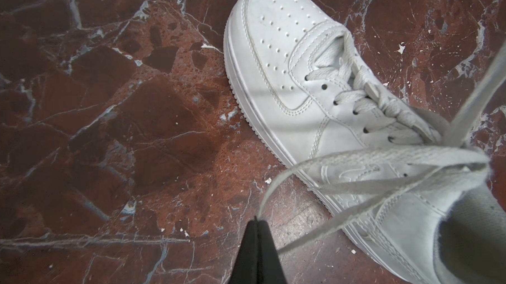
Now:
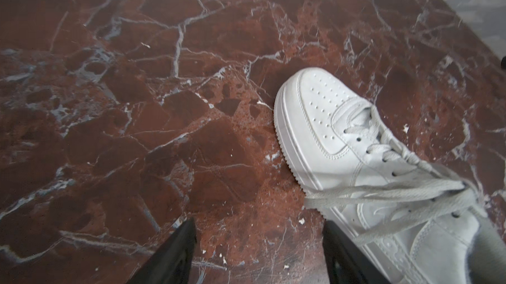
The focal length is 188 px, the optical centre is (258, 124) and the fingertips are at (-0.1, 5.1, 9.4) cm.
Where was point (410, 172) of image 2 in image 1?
[385, 127]
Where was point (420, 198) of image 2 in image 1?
[395, 162]
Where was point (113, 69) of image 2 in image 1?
out of view
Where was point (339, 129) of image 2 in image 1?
[298, 76]
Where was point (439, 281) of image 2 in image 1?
[404, 244]
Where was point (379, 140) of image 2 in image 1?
[351, 85]
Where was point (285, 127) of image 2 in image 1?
[235, 78]
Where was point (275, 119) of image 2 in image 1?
[226, 67]
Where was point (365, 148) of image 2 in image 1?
[333, 98]
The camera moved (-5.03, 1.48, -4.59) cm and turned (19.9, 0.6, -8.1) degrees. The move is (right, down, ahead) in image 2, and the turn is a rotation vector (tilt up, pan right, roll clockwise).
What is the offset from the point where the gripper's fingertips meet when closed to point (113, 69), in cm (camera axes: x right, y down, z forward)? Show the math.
Match in image 1: out of view, so can't triangulate
Estimated depth: about 21.5 cm
Right of the camera: about -16.7 cm
Down from the camera: about -6.0 cm
Offset = (right, down, depth) - fingertips = (-16.7, -6.0, 21.5) - (-0.1, 5.1, 9.4) = (-16.6, -11.1, 12.1) cm
If I closed now, would that point be between the fingertips? no
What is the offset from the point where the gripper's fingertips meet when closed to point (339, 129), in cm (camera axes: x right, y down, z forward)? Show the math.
Match in image 1: (298, 76)
Lens distortion: small
With the camera's turn undone = (298, 76) rotated by (-19.9, -0.6, 8.1) degrees = (297, 148)
Parallax in x = 297 - 339 = -42 px
Pixels from centre = 297 - 258 = 39 px
Depth = (focal length * move right - pixels from centre * move ahead) / parallax = (188 * (-5.03) - 39 * (-4.59)) / (-42) = (-945.64 - (-179.01)) / (-42) = -766.63 / (-42) = 18.3 cm
Right of the camera = (x - centre x) * depth / focal length = (339 - 258) * 18.3 / 188 = 7.9 cm
Down from the camera = (y - centre y) * depth / focal length = (129 - 124) * 18.3 / 188 = 0.5 cm
Offset = (right, down, depth) - fingertips = (7.9, 0.5, 18.3) - (-0.1, 5.1, 9.4) = (8.0, -4.6, 8.9) cm
If I closed now, would that point be between the fingertips? no
